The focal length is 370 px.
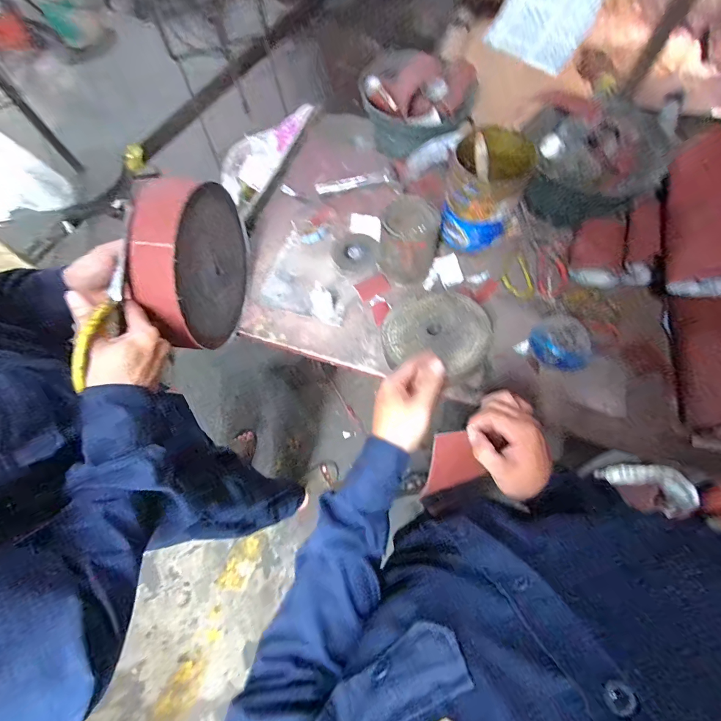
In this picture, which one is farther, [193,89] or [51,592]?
[193,89]

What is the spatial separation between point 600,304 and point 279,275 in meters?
0.581

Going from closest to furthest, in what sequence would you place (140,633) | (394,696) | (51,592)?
(394,696) → (51,592) → (140,633)

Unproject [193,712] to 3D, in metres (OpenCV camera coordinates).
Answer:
(-0.551, 1.160, 1.237)

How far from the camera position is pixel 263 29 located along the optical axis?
5.573 feet

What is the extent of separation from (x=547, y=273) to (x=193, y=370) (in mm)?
1456

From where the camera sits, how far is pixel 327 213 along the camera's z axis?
0.769 m

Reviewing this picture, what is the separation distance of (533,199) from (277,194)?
516 mm

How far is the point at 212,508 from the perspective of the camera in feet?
2.312

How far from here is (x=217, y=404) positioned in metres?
1.647

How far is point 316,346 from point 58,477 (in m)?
0.386

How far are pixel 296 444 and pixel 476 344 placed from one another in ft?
3.678

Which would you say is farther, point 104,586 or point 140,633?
point 140,633

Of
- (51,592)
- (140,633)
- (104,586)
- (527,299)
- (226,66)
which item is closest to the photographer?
(51,592)

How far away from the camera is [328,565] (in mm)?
357

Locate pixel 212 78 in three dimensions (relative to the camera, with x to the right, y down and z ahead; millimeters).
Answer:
(-681, -1302, 1731)

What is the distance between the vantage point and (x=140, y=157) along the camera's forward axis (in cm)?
220.7

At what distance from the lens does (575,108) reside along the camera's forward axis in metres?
0.713

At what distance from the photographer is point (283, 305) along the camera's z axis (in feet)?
2.239

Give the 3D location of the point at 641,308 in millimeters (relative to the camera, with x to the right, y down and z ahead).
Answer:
(497, -91, 664)

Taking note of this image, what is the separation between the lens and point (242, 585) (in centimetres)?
136.4

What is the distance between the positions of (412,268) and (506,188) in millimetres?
230

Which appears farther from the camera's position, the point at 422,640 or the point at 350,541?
the point at 350,541
